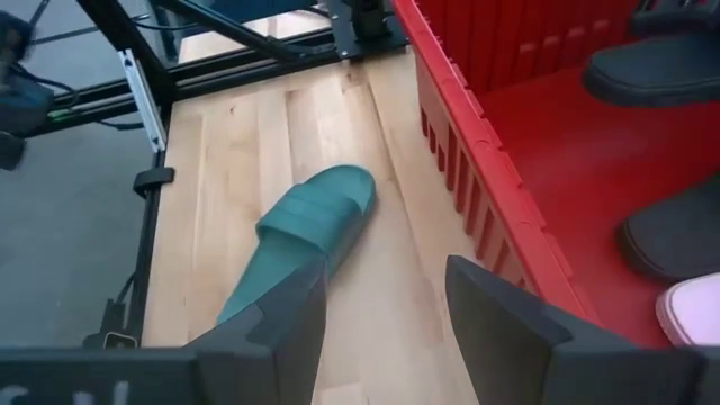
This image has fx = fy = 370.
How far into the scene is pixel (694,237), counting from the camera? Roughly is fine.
Pixel (694,237) sits about 34 centimeters away.
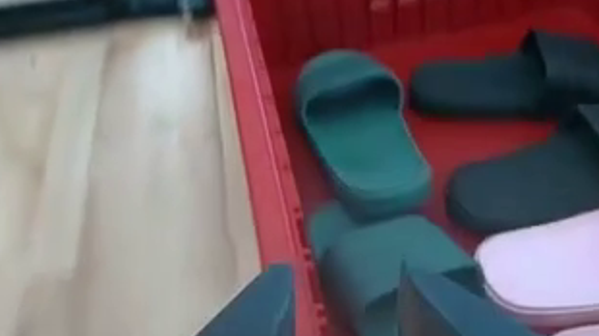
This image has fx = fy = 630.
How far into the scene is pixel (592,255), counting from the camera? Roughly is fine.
Pixel (592,255) sits about 47 centimeters away.
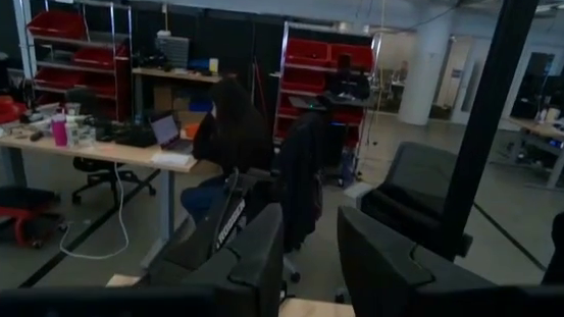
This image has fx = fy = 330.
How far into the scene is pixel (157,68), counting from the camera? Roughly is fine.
Pixel (157,68) sits about 475 centimeters away.
